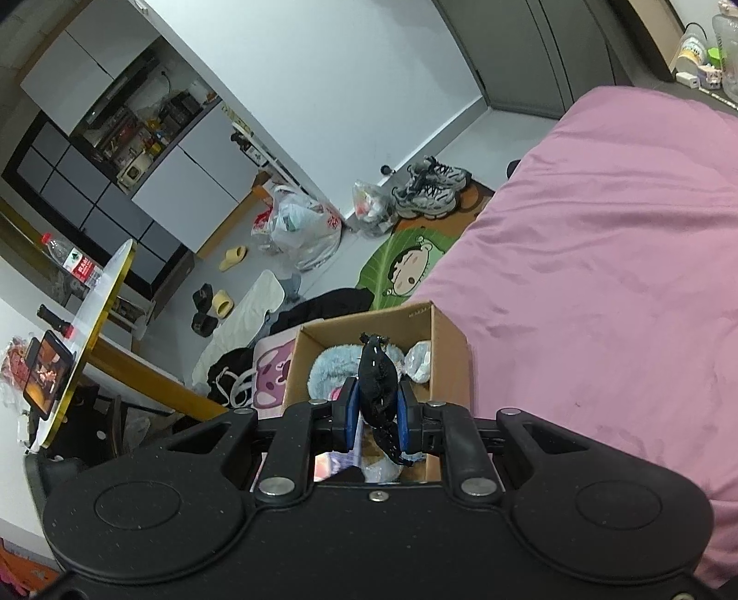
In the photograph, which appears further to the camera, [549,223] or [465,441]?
[549,223]

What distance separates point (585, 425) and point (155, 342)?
8.138 ft

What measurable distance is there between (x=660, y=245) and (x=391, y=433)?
341 millimetres

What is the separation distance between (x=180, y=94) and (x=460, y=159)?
195.2 centimetres

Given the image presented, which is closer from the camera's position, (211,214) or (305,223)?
(305,223)

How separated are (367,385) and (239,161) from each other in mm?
2302

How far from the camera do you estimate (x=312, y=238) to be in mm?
1280

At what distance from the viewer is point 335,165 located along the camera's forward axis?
120.8cm

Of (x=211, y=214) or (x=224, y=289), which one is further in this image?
(x=211, y=214)

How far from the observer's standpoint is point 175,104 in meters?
1.751

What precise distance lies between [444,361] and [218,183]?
221.5 cm

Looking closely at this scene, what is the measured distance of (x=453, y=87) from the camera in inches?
49.79

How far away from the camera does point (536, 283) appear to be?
341 mm

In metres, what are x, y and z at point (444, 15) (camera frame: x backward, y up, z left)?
(-1.040, 1.202, -0.271)

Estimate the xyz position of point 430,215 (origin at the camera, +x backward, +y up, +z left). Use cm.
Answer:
(-116.4, 30.7, -17.7)

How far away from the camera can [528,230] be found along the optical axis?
0.373m

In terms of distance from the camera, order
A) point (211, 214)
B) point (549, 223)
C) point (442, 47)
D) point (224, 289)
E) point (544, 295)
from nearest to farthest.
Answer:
point (544, 295) → point (549, 223) → point (442, 47) → point (224, 289) → point (211, 214)

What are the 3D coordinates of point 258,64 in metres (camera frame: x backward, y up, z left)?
(-0.871, 0.779, 0.394)

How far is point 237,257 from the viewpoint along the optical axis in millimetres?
1787

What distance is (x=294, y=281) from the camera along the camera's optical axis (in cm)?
139.6

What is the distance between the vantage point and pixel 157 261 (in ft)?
7.846

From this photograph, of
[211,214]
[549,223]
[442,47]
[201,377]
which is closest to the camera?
[549,223]
